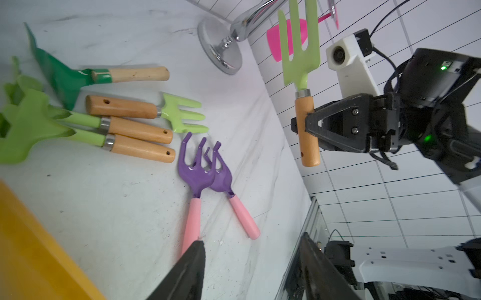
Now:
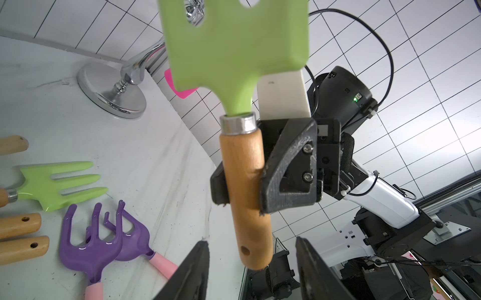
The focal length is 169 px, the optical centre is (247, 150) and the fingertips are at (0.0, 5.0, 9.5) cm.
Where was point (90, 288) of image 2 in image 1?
[193, 200]
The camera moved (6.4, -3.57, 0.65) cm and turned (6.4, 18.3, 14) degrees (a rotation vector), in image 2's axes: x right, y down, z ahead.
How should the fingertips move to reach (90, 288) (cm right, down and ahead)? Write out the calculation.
In image 1: (193, 200)
Lens distortion: small
With the camera's turn undone = (193, 200) rotated by (-6.4, -18.3, -14) degrees = (141, 254)
Parallax in x = 141 - 90 = 51 px
Pixels from centre = 141 - 247 = -106 px
Depth = (focal length × move right - pixels from centre × move ahead) / parallax = (169 × 6.4 - (-106) × 0.65) / 51 = (1081.6 - (-68.9)) / 51 = 1150.5 / 51 = 22.6 cm
Right of the camera ≈ -21.2 cm
Down from the camera ≈ 17.3 cm
From the fingertips = (right, down, depth) - fingertips = (-21.2, 17.3, 22.6) - (0.0, 5.0, 9.5) = (-21.2, 12.3, 13.1) cm
Between the fingers? no
